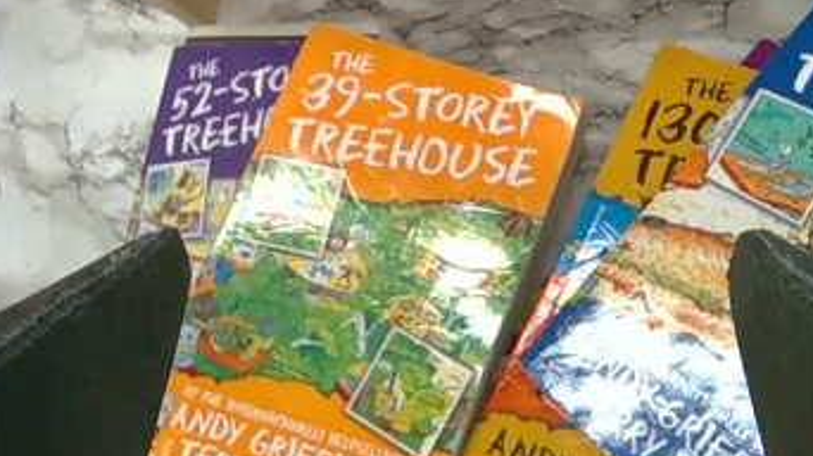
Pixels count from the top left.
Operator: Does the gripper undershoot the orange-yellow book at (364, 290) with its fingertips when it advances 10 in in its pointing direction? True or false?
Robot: False
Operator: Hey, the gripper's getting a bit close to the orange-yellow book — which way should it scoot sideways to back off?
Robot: right
